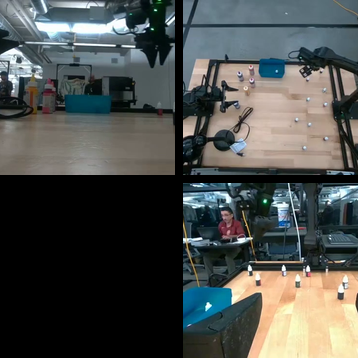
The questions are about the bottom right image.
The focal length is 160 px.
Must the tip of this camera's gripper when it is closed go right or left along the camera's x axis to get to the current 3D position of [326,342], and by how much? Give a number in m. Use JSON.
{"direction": "right", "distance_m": 0.086}

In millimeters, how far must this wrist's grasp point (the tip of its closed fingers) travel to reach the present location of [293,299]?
397

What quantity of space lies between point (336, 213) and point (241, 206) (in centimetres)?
261.8

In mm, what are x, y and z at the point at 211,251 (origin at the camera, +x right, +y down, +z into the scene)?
(-762, -243, 2205)

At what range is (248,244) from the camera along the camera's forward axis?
2169 mm

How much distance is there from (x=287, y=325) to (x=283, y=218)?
1208mm

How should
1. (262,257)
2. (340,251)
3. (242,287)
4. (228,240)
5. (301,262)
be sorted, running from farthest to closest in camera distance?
1. (262,257)
2. (228,240)
3. (340,251)
4. (301,262)
5. (242,287)

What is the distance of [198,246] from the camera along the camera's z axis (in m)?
1.971

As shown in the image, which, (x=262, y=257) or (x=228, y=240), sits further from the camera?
(x=262, y=257)

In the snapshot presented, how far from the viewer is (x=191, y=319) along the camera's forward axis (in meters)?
0.444

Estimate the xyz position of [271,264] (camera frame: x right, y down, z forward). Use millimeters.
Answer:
(10, -29, 838)

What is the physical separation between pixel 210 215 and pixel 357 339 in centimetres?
366.5

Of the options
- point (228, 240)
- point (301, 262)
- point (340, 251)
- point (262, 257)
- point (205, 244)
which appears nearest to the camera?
point (301, 262)

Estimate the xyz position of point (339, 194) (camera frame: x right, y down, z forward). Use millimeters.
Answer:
(1185, -1312, 2565)

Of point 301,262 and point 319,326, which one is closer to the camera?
point 319,326

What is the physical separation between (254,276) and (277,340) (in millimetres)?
423

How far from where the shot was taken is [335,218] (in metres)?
2.640

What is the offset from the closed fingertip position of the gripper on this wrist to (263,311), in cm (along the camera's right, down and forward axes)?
(-4.6, 9.4, 34.0)

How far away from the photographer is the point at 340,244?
1.041m

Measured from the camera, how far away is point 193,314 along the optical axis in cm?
46.4

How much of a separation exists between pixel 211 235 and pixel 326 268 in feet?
6.309

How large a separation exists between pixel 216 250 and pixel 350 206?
2.299m

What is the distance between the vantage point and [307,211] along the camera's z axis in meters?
0.667

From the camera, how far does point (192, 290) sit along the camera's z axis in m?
0.478

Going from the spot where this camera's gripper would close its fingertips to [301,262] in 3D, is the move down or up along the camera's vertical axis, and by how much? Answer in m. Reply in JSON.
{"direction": "up", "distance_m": 0.059}

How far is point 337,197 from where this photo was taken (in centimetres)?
257.6
